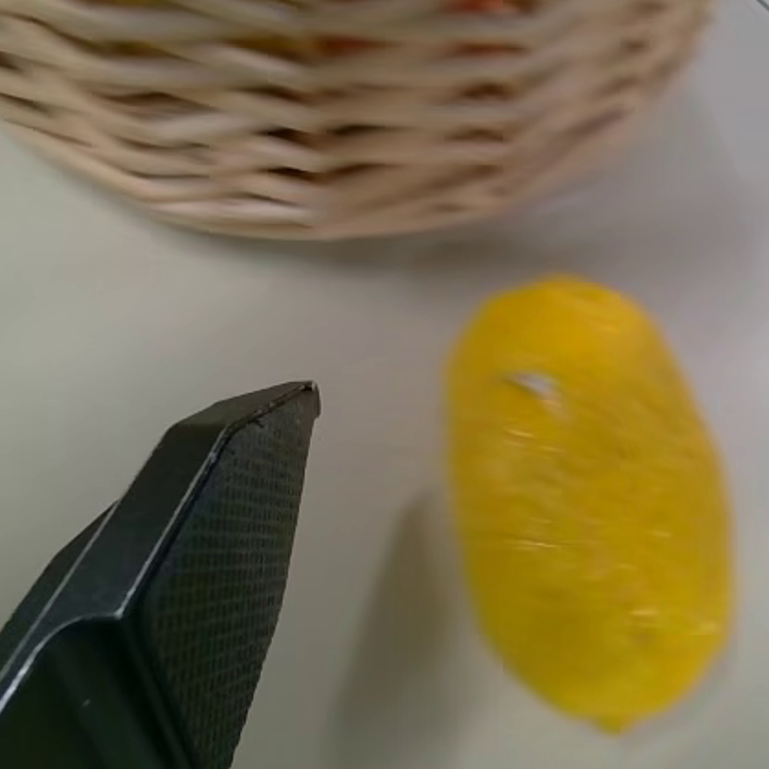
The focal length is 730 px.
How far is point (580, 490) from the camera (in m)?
0.10
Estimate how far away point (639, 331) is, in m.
0.12
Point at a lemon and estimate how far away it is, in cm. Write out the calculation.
Pixel: (590, 503)
Endpoints: (539, 281), (637, 722)
Size in the image = √((637 - 539)² + (722 - 281)²) = 452 px
Physical size ≈ 7.0 cm
Distance = focal length · physical size / size in the image = 730 · 7.0 / 452 = 11.3 cm
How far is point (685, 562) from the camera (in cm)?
10.6
